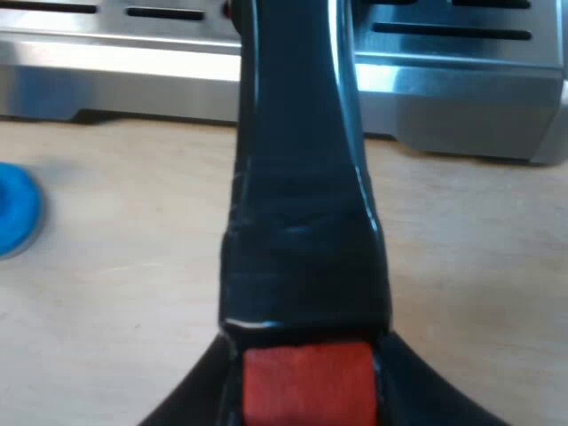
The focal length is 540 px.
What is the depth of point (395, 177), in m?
0.277
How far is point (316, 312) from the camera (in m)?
0.081
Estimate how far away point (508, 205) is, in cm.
26.9
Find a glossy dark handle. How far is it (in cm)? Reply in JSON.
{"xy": [302, 177], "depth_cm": 8.8}
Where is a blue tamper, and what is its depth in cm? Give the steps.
Pixel: (13, 209)
Edge pixels: (23, 167), (23, 249)
Size in the image = 249 - 167 = 82 px
Physical size: about 4.2 cm
Depth = focal length * physical size / size in the image = 540 * 4.2 / 82 = 27.7 cm
